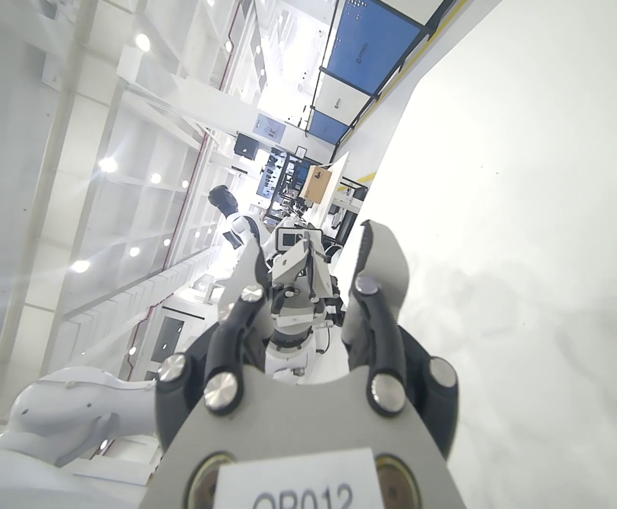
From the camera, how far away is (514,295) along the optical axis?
0.593 feet

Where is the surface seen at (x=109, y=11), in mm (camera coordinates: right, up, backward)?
(-2413, 2765, -2500)

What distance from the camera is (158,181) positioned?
166.40 inches

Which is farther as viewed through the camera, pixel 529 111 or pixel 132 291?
pixel 132 291

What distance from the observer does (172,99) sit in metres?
3.369

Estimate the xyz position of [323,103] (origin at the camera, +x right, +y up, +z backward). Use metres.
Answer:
(0.224, 2.618, -4.030)

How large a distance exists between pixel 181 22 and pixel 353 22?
116.59 inches

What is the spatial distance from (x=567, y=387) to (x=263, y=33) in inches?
264.49

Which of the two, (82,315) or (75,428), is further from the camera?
(82,315)

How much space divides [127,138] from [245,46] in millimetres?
3243

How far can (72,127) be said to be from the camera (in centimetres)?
258.4

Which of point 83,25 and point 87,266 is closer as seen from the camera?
point 83,25

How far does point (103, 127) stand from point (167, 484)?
4002mm

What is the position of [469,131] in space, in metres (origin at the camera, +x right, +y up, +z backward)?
(0.222, 0.160, -0.307)

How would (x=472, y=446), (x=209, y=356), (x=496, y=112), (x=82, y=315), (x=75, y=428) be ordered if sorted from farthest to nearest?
(x=82, y=315)
(x=75, y=428)
(x=496, y=112)
(x=472, y=446)
(x=209, y=356)

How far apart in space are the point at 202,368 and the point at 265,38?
21.888ft

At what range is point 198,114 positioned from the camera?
11.633 ft

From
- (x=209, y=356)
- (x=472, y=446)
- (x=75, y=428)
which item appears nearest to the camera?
(x=209, y=356)

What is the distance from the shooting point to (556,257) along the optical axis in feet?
0.537

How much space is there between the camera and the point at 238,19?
4.416m

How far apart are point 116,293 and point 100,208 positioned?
169.9 centimetres

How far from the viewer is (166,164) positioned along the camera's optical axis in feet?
14.206

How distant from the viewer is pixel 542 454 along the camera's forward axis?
0.434ft
